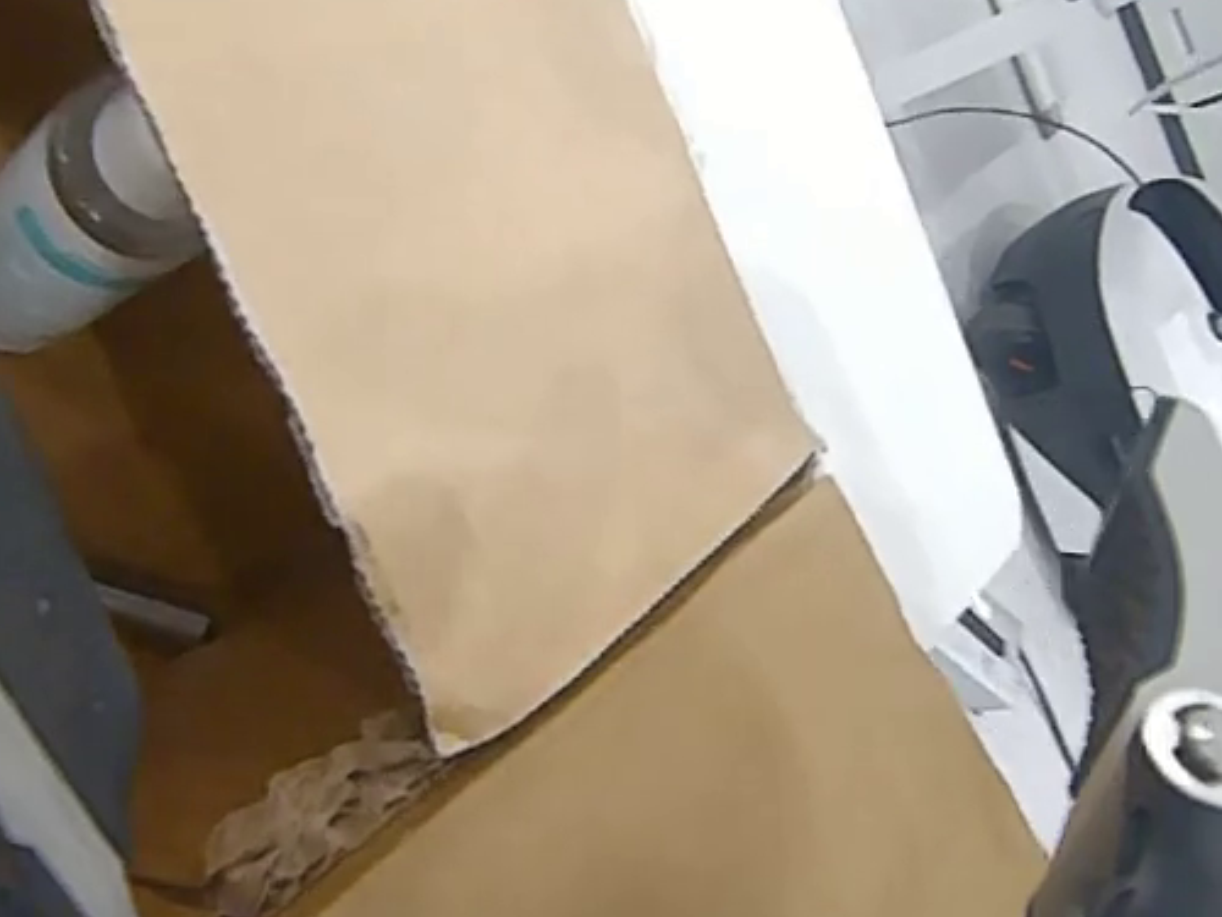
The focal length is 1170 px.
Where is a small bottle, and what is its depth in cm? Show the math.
Pixel: (81, 216)
Endpoints: (13, 158), (107, 309)
Size in pixels = sqrt((107 - 13)**2 + (309 - 158)**2) = 178 px
Physical size ~ 3.6 cm
Distance = focal length * physical size / size in pixels = 1170 * 3.6 / 178 = 23.7 cm
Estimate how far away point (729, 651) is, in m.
0.219
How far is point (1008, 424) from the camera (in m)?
1.902
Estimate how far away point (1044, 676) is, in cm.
189.6
